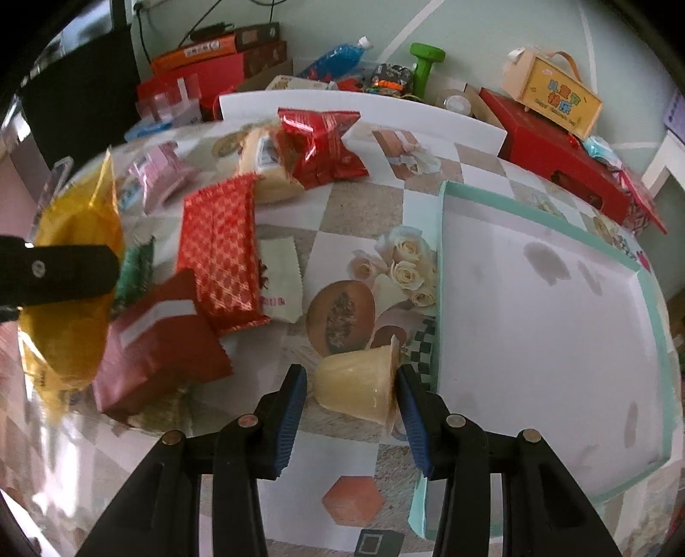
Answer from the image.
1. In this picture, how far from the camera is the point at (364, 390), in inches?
4 inches
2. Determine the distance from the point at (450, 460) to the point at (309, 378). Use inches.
3 inches
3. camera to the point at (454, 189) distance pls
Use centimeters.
18 centimeters
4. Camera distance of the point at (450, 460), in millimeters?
63 millimeters
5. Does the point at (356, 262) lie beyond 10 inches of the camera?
no
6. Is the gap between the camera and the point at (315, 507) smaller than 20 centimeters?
yes
